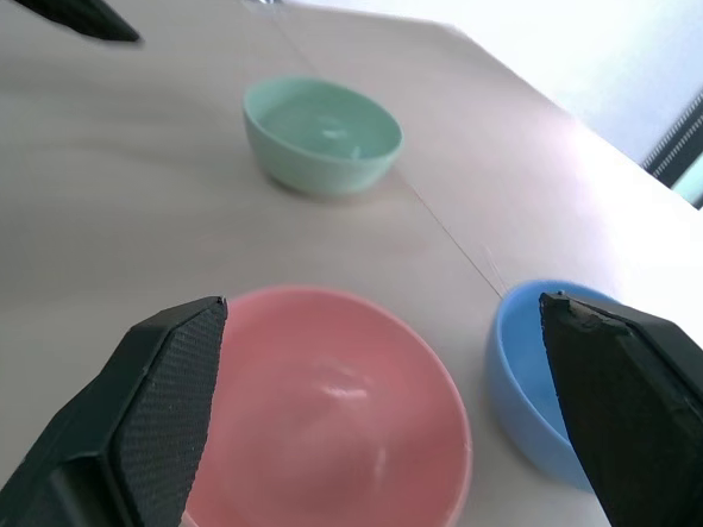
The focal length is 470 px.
What is the direct line distance between point (602,431) and the pink bowl at (325,427) in cm? Digits only. Answer: 17.4
The pink bowl at (325,427) — depth in cm? Digits only. Answer: 23.4
Using depth, how far is point (491,401) from point (344,99) in cm? Digits only. Answer: 27.3
From where this photo was taken, how far away is point (491,401) in cm? Digits only. Answer: 25.3
how far away is point (463,270) from point (595,168)
[cm] Digits only. Answer: 34.3
